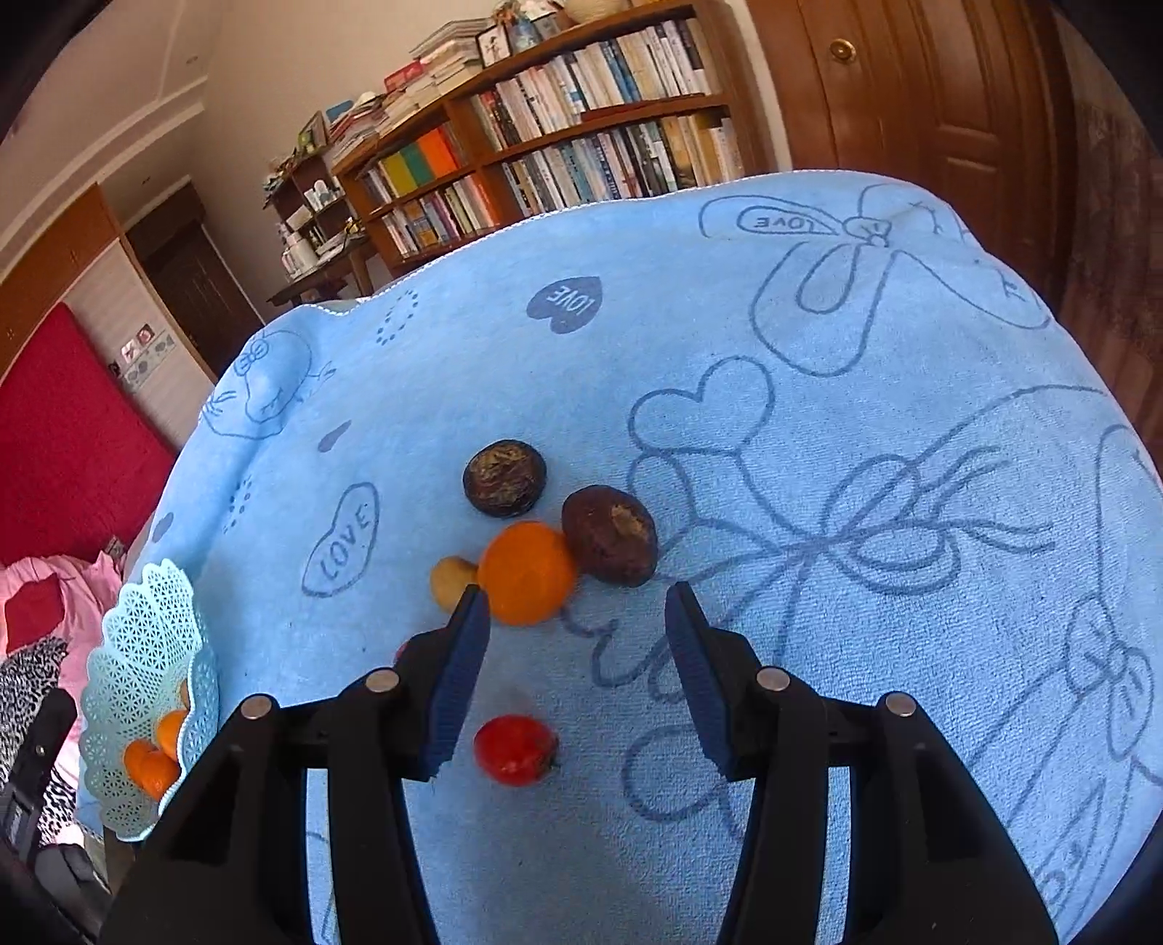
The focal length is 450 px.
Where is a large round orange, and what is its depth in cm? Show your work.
Location: (527, 572)
Endpoints: (507, 527), (546, 619)
Span in the image = sqrt((546 - 507)**2 + (619 - 527)**2) = 100 px
True span ~ 3.8 cm
Distance from the camera = focal length * true span / span in the image = 450 * 3.8 / 100 = 17.1 cm
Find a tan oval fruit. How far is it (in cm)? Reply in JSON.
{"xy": [454, 572], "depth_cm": 18.0}
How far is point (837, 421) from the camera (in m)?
0.179
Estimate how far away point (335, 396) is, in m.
0.380
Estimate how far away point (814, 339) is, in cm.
21.0
